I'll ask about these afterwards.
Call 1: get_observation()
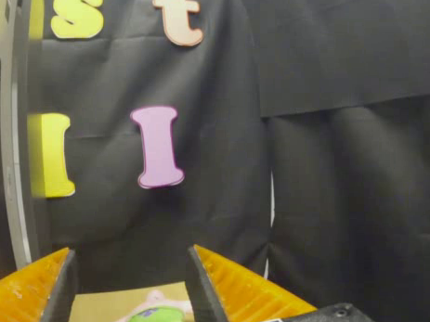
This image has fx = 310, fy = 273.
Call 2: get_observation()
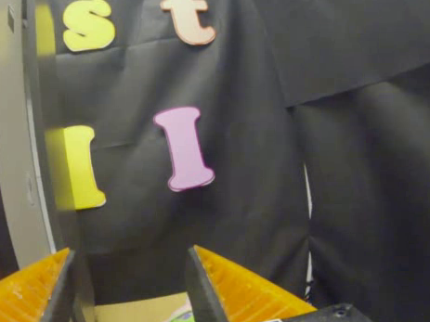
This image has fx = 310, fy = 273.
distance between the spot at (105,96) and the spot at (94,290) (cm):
82.4
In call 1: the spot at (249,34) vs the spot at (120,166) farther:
spot at (249,34)
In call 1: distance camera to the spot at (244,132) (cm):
117.5
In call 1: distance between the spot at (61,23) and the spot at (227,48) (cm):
67.4
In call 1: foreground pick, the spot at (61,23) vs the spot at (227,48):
spot at (61,23)
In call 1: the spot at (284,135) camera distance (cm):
112.3
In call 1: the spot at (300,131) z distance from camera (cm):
106.3
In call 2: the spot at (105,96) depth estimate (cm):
99.2
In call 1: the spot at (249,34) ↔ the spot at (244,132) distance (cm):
47.7
